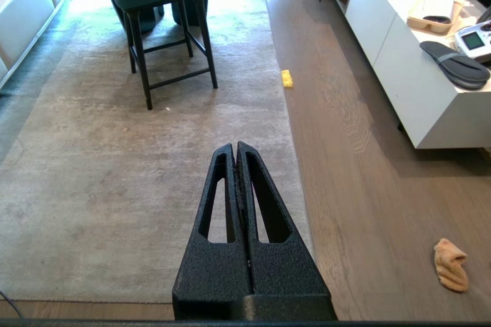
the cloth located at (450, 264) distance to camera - 97.8 cm
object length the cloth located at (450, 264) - 16.9 cm
